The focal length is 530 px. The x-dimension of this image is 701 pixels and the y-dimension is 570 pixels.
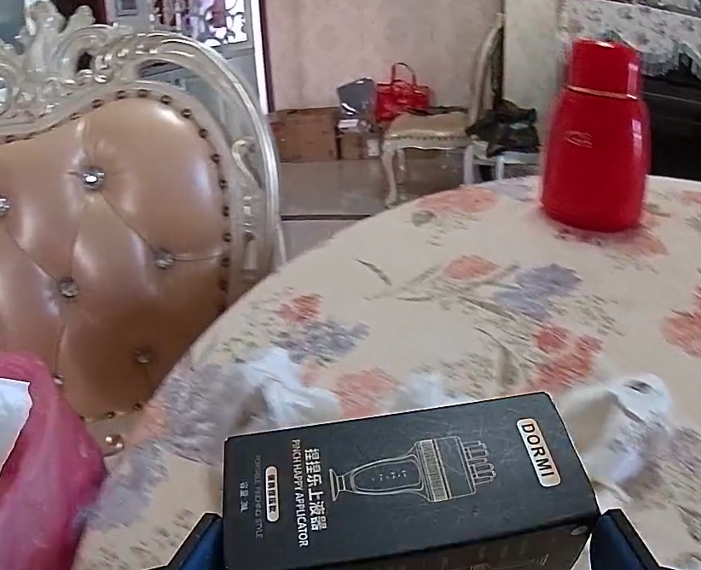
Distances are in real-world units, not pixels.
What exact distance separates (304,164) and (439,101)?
1.139m

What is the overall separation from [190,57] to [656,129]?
2.081 metres

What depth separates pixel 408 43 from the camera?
3.713 metres

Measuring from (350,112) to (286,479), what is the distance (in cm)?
409.2

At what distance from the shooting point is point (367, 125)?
3874mm

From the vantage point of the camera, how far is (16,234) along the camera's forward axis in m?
0.519

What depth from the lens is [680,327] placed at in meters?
0.401

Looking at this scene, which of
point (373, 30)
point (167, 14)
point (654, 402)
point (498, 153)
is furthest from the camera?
point (373, 30)

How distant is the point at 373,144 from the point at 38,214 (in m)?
3.564

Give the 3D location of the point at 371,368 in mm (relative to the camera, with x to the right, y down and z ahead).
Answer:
(15, 61, 386)

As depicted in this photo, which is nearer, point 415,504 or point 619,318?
point 415,504

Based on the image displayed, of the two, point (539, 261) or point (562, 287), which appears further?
point (539, 261)

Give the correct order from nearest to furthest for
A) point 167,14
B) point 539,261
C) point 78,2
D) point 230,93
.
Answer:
point 539,261, point 230,93, point 78,2, point 167,14

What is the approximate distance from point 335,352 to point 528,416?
0.295m

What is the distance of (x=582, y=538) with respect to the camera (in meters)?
0.099

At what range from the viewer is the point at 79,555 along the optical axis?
251 mm

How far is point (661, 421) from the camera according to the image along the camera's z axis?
0.830 feet

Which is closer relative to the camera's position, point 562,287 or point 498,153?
point 562,287

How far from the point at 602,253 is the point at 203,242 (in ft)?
1.491

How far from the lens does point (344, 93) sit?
3945mm

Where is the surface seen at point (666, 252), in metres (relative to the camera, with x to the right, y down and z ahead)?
(0.366, -0.053, 0.540)

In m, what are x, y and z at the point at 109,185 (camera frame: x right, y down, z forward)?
(-0.274, -0.122, 0.551)

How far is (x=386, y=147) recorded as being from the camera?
9.178 ft
